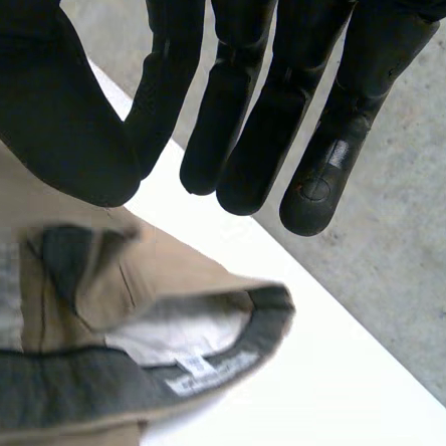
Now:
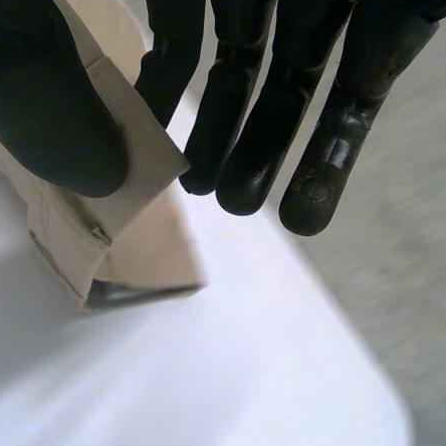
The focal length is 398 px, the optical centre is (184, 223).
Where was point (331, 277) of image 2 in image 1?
[387, 332]
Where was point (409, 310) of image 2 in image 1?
out of view
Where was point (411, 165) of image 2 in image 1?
[444, 206]
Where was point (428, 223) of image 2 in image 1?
out of view
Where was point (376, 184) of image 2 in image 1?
[413, 230]
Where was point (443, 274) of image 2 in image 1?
out of view
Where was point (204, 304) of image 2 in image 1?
[290, 380]
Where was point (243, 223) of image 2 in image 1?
[293, 289]
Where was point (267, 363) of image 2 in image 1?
[367, 436]
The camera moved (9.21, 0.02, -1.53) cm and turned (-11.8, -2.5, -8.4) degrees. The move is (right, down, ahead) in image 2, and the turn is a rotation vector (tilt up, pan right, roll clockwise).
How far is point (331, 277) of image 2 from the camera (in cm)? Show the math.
In image 1: (387, 332)
Lens distortion: small
Without the rotation = (387, 332) rotated by (11.8, 2.5, 8.4) degrees = (388, 278)
Parallax in x = 388 - 331 = 57 px
Pixels from centre = 388 - 184 = 204 px
Depth = (focal length * move right - pixels from centre * move ahead) / parallax = (398 * 9.21 - 204 * (-1.53)) / 57 = (3665.58 - (-312.12)) / 57 = 3977.7 / 57 = 69.8 cm
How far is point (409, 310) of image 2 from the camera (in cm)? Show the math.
In image 1: out of view, so can't triangulate
Depth by eye ≈ 63.8 cm
